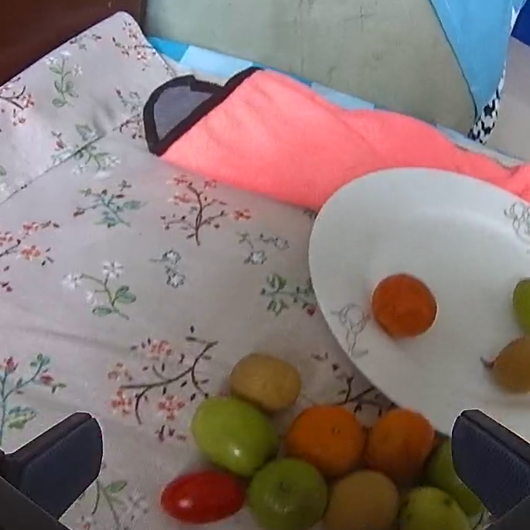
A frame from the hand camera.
Which way should the white plate seen at (456,231) be pushed to move it toward the middle of the photo, left or right?
left

From the viewpoint of someone facing the lens, which side is the green fruit seen at (232,434) on when compared to the orange seen at (326,438), left or right?
right

Does moving the green fruit seen at (232,434) a short way to the right in the image take it farther from the orange seen at (326,438)?
no

